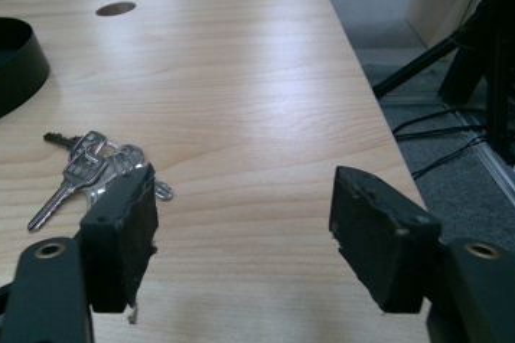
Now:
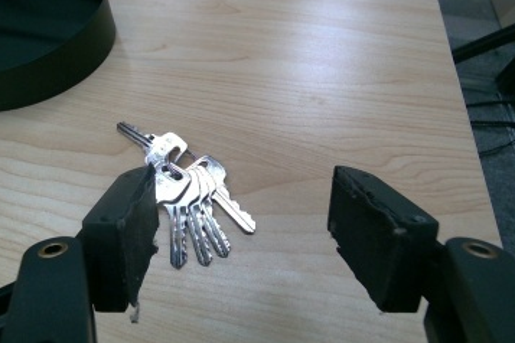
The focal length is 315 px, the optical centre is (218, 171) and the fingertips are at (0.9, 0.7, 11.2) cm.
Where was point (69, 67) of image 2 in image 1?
out of view
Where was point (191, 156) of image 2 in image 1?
[112, 147]
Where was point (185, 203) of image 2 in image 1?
[101, 184]
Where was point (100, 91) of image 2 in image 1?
[30, 114]
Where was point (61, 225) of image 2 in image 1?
out of view
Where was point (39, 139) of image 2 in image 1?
out of view
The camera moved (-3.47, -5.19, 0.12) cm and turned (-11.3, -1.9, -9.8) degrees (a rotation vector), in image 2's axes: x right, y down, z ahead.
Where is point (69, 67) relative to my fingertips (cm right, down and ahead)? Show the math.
Same point in image 1: out of view, so can't triangulate
Depth by eye ≈ 20.8 cm
Right of the camera = (x − centre x) × depth / focal length = (69 − 218) × 20.8 / 315 = -9.8 cm
Down from the camera = (y − centre y) × depth / focal length = (67 − 171) × 20.8 / 315 = -6.9 cm
Offset = (right, down, depth) − fingertips = (-9.8, -6.9, 20.8) − (0.9, 0.7, 11.2) = (-10.7, -7.6, 9.6) cm
Between the fingers? no
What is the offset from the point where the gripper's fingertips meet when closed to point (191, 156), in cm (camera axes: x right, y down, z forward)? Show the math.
Same point in image 1: (112, 147)
Lens distortion: small
Corrected for the turn = (112, 147) rotated by (11.3, 1.9, 9.8) degrees = (131, 66)
Parallax in y = 66 − 156 = -90 px
Pixels from centre = 66 − 171 = -105 px
Depth = (focal length × move down − pixels from centre × move ahead) / parallax = (315 × (-5.19) − (-105) × 0.12) / (-90) = (-1634.85 − (-12.6)) / (-90) = -1622.25 / (-90) = 18.0 cm
Right of the camera = (x − centre x) × depth / focal length = (191 − 218) × 18.0 / 315 = -1.5 cm
Down from the camera = (y − centre y) × depth / focal length = (156 − 171) × 18.0 / 315 = -0.9 cm
Offset = (right, down, depth) − fingertips = (-1.5, -0.9, 18.0) − (0.9, 0.7, 11.2) = (-2.4, -1.6, 6.8) cm
Between the fingers? no
